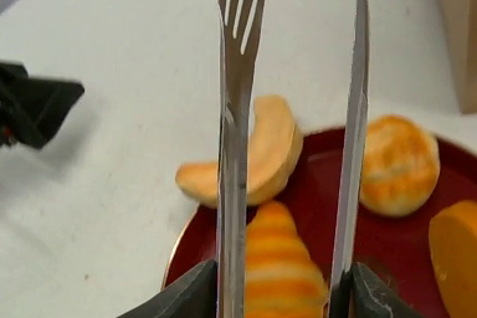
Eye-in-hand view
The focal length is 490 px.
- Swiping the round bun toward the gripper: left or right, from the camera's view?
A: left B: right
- A
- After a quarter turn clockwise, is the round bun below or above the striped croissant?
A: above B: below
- B
